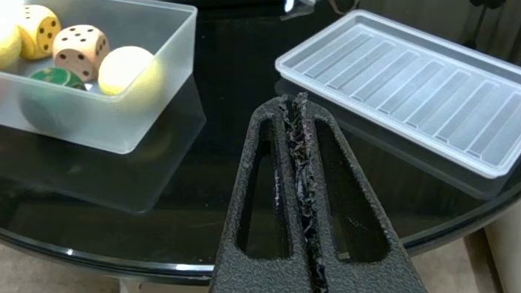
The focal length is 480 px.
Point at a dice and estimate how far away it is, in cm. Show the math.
Location: (41, 27)
Edge pixels: (29, 59), (45, 6)
Size in pixels = sqrt((45 - 29)**2 + (59 - 6)**2) = 55 px
Physical size ~ 6.6 cm
Depth = focal length * physical size / size in pixels = 480 * 6.6 / 55 = 57.6 cm
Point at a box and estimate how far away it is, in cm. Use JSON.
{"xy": [97, 120], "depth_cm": 43.9}
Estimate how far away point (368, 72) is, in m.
0.558
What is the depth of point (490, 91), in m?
0.525
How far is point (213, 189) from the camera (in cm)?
42.7
